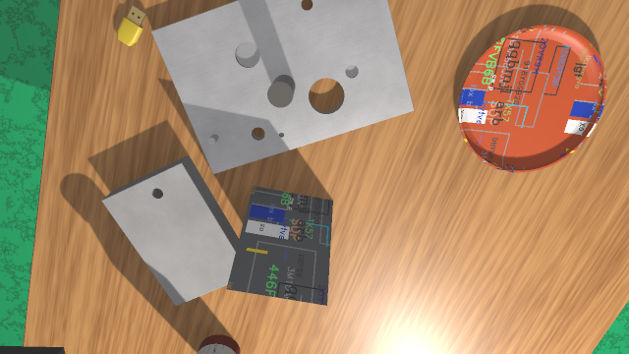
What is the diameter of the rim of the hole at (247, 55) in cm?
2.2 cm.
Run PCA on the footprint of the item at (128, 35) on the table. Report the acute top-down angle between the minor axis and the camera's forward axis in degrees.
56 degrees.
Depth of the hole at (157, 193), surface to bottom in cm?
1.6 cm.
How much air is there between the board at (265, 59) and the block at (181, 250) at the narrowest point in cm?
1.6 cm.
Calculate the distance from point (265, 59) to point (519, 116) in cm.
24.5 cm.
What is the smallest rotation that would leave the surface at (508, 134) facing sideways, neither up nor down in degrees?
90 degrees.
